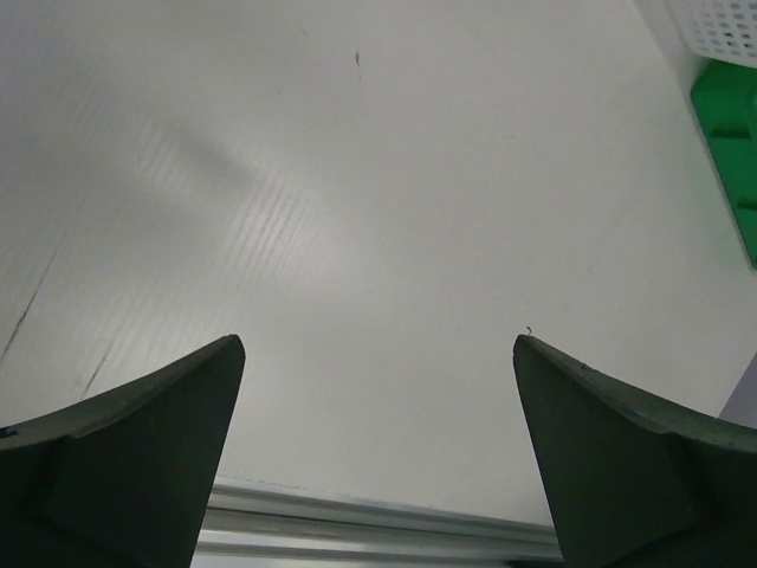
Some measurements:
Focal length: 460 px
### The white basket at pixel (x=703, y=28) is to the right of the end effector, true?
Yes.

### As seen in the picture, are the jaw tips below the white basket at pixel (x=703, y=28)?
Yes.

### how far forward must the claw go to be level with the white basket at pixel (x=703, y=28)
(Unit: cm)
About 29.9 centimeters.

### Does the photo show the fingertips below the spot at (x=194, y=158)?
Yes.

